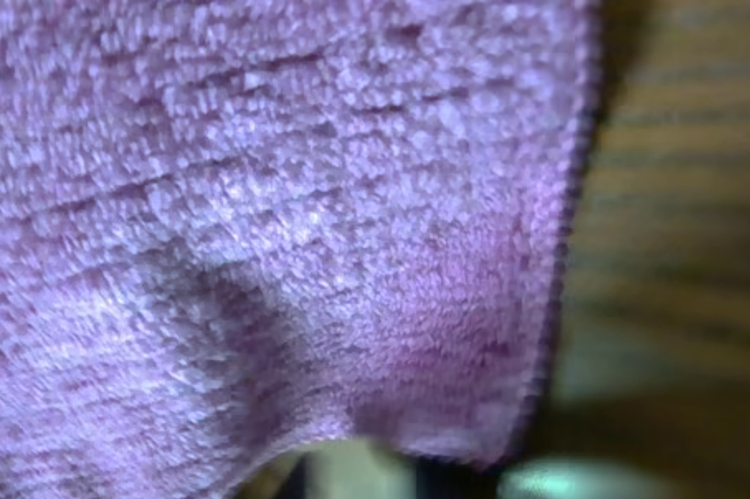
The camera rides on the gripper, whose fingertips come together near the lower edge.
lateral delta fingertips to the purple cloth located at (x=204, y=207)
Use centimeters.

2.2 to the left

